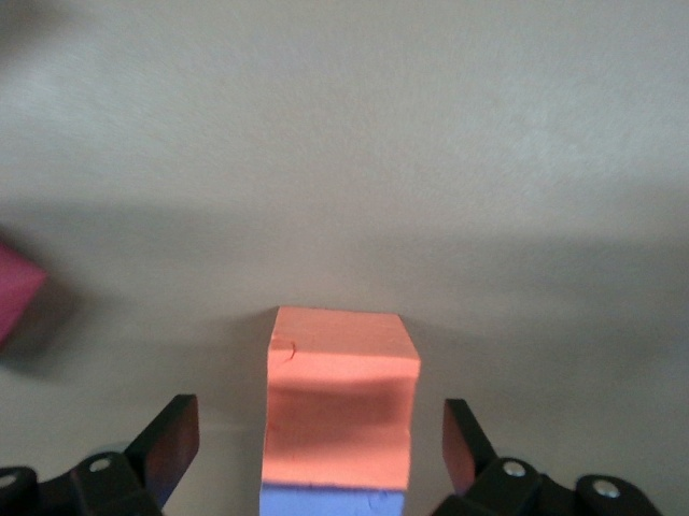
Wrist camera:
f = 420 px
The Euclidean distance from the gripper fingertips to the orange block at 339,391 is 1.3 centimetres.
